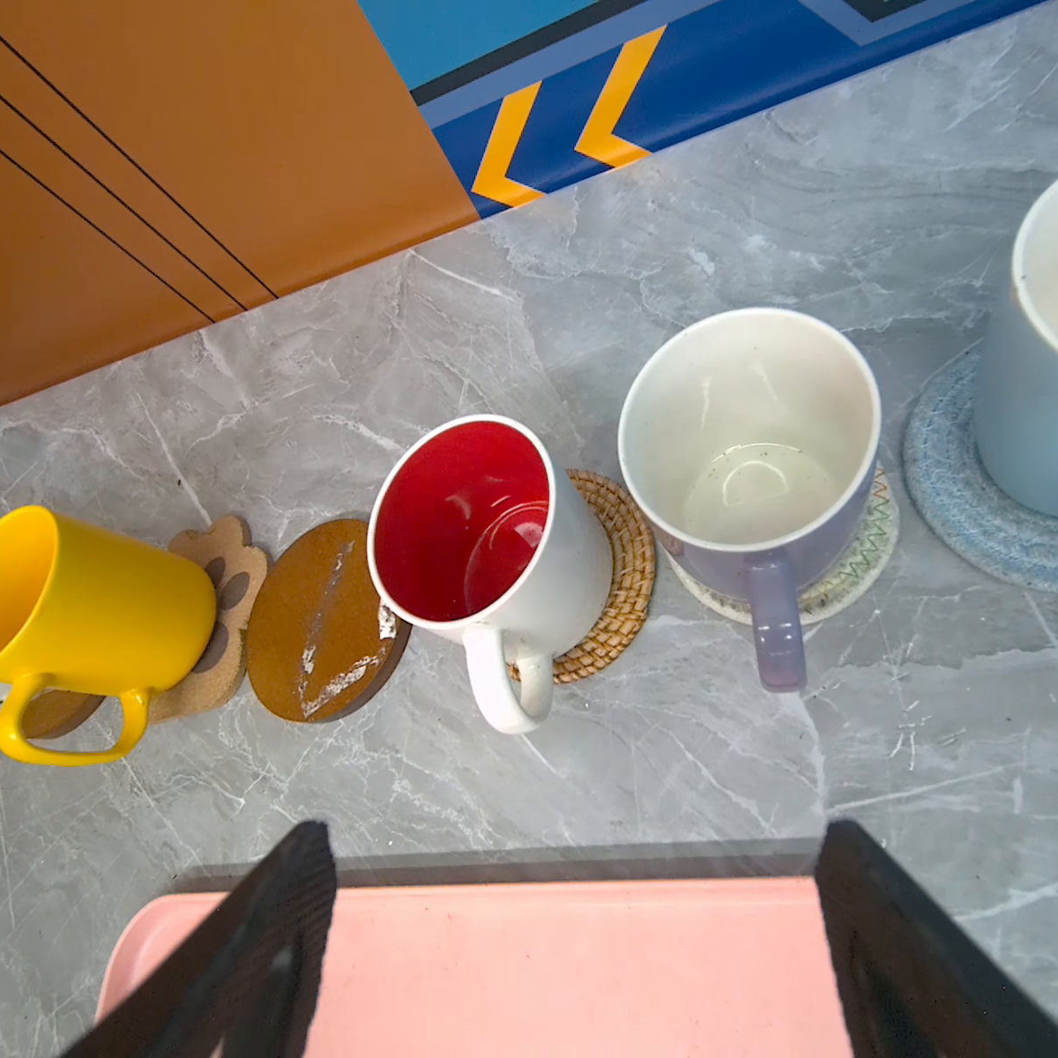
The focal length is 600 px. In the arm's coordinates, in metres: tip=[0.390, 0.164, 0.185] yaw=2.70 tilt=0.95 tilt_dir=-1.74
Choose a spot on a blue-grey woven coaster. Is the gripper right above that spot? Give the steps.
Blue-grey woven coaster: at (1024, 545)
Where the gripper would land: (730, 822)
Error right in the picture ≈ 0.126 m
Error up in the picture ≈ 0.093 m
Picture right, in the arm's axes = (cos(yaw), sin(yaw)) = (cos(2.70), sin(2.70)) = (-0.904, 0.427)
Picture up, in the arm's axes = (-sin(yaw), cos(yaw)) = (-0.427, -0.904)
Move = error right * picture right + error up * picture up = 0.126 * (-0.904, 0.427) + 0.093 * (-0.427, -0.904) = (-0.154, -0.030) m
Goal = tip + move = (0.390, 0.164) + (-0.154, -0.030) = (0.236, 0.134) m
Distance to move = sqrt((-0.154)^2 + (-0.030)^2) = 0.157 m
Lined up (within 0.02 m)? 0.157 >= 0.02, so no
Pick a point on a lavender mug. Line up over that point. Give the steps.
Lavender mug: at (748, 438)
Where the gripper would land: (730, 822)
Error right in the picture ≈ 0.028 m
Error up in the picture ≈ 0.152 m
Picture right, in the arm's axes = (cos(yaw), sin(yaw)) = (cos(2.70), sin(2.70)) = (-0.904, 0.427)
Picture up, in the arm's axes = (-sin(yaw), cos(yaw)) = (-0.427, -0.904)
Move = error right * picture right + error up * picture up = 0.028 * (-0.904, 0.427) + 0.152 * (-0.427, -0.904) = (-0.090, -0.125) m
Goal = tip + move = (0.390, 0.164) + (-0.090, -0.125) = (0.300, 0.039) m
Distance to move = sqrt((-0.090)^2 + (-0.125)^2) = 0.154 m
Lined up to begin with (within 0.02 m)? 0.154 >= 0.02, so no
